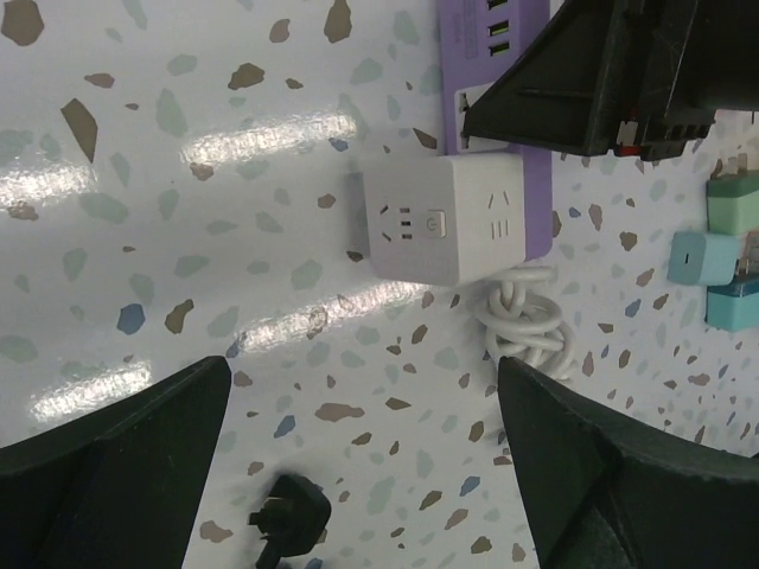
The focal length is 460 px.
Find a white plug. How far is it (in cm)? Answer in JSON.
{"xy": [446, 213], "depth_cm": 20.3}
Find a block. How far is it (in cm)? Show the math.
Location: (705, 257)
Opposite edges: (671, 256), (735, 262)
Size in the image = √((735 - 671)² + (262 - 256)²) = 64 px
Actual size ≈ 5.0 cm
Depth = focal length · actual size / size in the image = 460 · 5.0 / 64 = 35.9 cm
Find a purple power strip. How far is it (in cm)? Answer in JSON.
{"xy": [470, 65], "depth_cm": 24.3}
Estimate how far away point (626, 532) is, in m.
0.072
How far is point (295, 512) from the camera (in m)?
0.253
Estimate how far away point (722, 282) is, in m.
0.367
